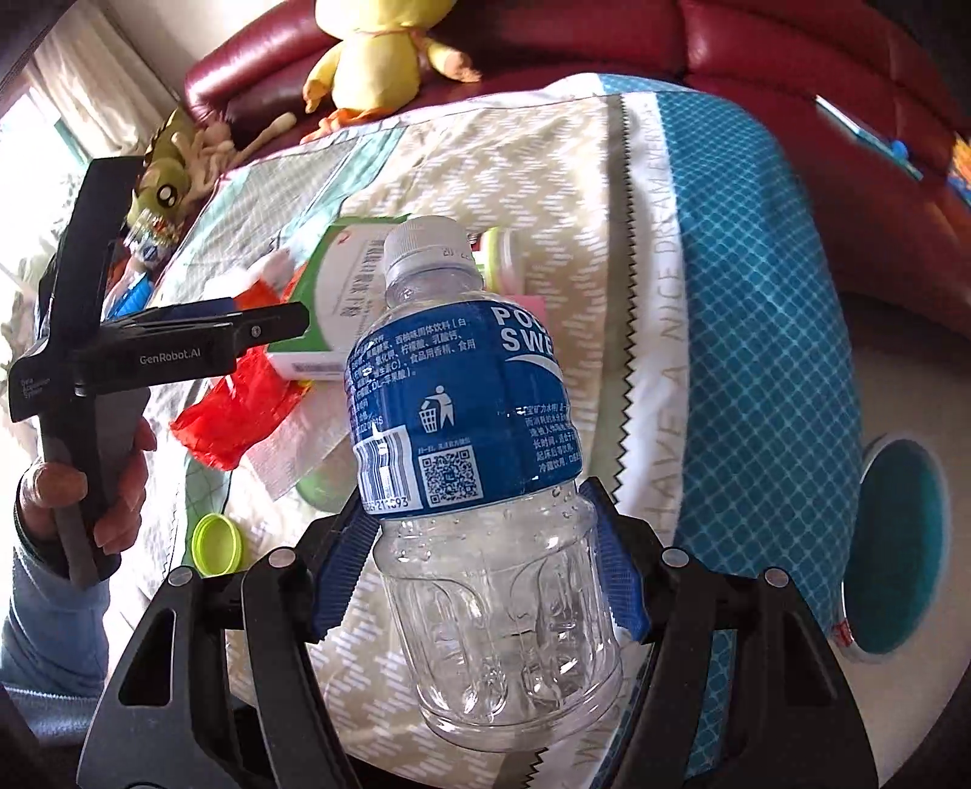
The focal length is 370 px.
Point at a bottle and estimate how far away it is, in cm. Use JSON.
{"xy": [466, 442], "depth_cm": 7.9}
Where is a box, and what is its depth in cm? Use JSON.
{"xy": [341, 280], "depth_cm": 24.3}
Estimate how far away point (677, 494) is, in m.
0.182
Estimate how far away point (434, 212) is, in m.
0.327
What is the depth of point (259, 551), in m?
0.238
